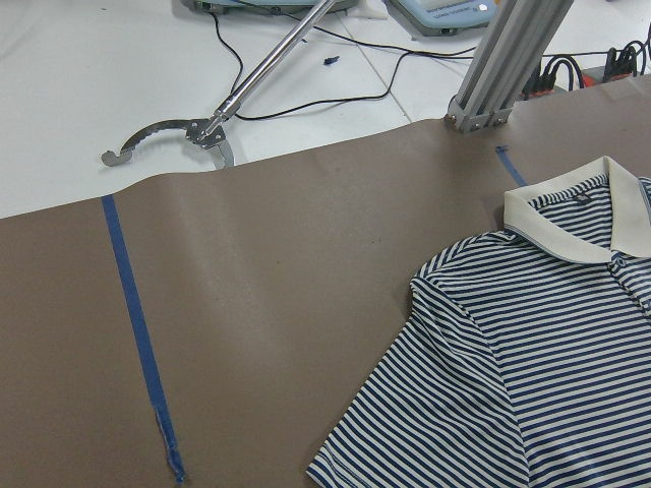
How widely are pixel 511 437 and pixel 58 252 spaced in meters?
0.383

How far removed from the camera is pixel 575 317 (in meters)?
0.414

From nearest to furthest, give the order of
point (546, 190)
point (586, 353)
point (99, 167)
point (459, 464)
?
point (459, 464)
point (586, 353)
point (546, 190)
point (99, 167)

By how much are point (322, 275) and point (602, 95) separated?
1.513ft

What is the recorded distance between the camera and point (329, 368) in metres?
0.366

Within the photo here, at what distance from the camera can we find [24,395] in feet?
1.072

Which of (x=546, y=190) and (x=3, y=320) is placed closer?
(x=3, y=320)

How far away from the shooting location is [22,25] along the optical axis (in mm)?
686

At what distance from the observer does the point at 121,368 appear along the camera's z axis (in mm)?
345

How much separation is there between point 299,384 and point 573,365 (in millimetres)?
225

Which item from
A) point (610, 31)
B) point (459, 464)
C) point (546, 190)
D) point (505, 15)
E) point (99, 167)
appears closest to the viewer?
point (459, 464)

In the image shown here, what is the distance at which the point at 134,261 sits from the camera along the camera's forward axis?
0.392 m

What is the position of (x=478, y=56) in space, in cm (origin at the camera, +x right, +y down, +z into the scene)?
(15.0, -18.8, 46.6)

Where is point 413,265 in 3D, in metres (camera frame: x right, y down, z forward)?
(0.079, 0.017, 0.428)

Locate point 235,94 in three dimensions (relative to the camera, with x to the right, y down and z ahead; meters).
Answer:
(-0.118, -0.199, 0.618)

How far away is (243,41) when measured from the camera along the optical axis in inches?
28.91

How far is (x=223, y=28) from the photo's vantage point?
0.742 meters

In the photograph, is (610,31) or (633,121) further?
(610,31)

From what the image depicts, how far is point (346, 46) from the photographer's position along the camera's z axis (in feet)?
2.498

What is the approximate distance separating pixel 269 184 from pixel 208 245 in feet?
0.288

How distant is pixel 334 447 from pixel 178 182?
0.870 ft

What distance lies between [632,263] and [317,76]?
486 millimetres

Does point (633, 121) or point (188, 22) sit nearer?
point (633, 121)
